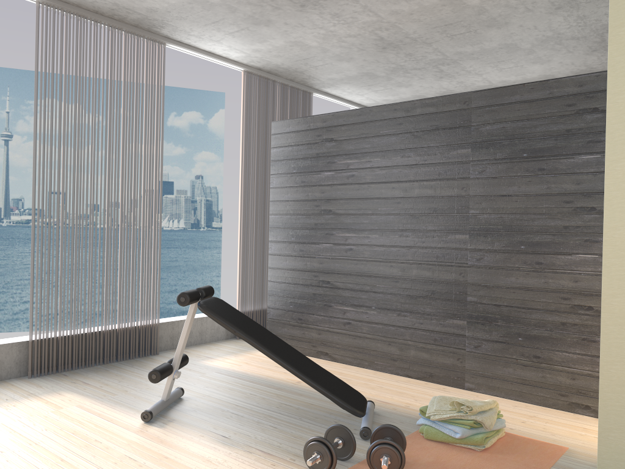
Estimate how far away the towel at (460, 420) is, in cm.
303.8
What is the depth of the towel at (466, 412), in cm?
301.0
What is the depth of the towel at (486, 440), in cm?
300.0
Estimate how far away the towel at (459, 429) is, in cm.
301.3
